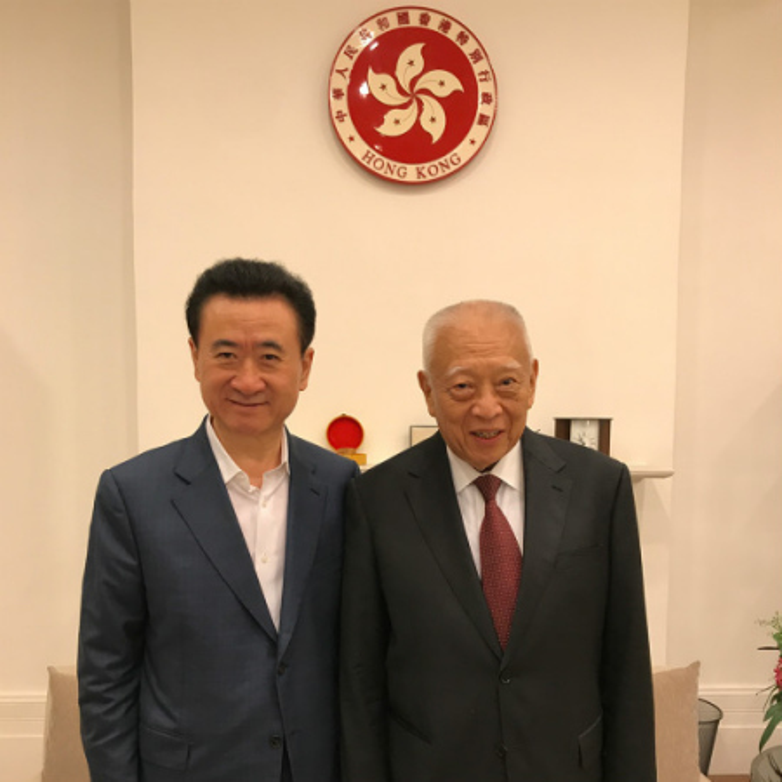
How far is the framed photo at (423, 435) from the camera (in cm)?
273.2
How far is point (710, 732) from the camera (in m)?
2.838
